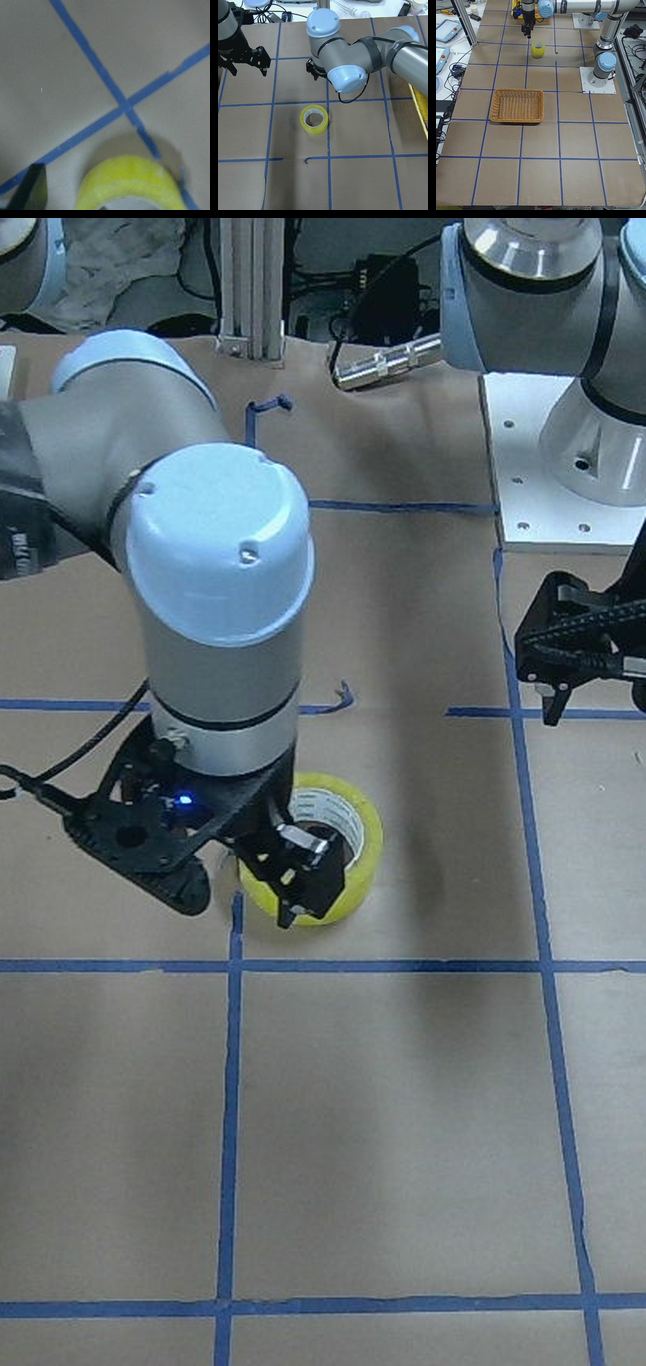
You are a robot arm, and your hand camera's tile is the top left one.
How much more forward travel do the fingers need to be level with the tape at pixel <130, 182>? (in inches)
Still 3.3 inches.
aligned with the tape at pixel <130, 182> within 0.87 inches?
No.
